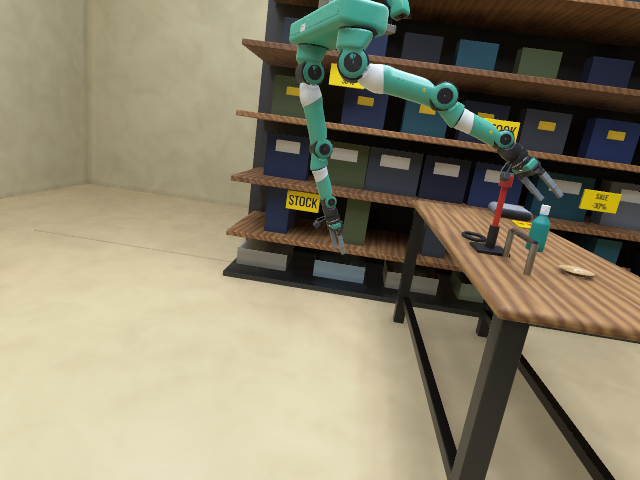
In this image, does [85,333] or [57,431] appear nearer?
[57,431]

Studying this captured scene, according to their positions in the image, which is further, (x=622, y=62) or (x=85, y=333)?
(x=622, y=62)

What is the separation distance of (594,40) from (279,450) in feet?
12.486

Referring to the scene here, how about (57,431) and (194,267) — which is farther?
(194,267)

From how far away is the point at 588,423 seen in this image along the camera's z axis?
2.053 meters

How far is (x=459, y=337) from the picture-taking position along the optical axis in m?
2.794

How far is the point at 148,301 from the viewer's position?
105.42 inches

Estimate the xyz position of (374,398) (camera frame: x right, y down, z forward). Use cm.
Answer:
(26.3, 76.5, 201.1)

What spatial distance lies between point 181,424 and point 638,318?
1.594 metres

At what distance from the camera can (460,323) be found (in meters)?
3.021

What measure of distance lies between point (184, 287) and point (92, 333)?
80.0cm

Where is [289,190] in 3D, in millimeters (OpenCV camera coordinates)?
(-229, -372, 3135)

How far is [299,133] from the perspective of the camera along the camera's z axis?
379.8cm

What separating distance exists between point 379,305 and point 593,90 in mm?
2034

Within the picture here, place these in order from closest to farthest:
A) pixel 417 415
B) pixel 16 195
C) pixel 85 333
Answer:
pixel 417 415 < pixel 85 333 < pixel 16 195

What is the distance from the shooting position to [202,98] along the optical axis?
5.613 metres

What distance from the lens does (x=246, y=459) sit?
154.3 centimetres

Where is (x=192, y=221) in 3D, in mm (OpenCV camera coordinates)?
(-1463, -212, 4782)

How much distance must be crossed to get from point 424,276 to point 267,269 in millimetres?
1286

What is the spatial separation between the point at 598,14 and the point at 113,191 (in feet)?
18.524

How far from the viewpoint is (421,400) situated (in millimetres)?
2048

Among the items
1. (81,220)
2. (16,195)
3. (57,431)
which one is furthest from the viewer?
(16,195)

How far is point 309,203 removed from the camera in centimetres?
314.4
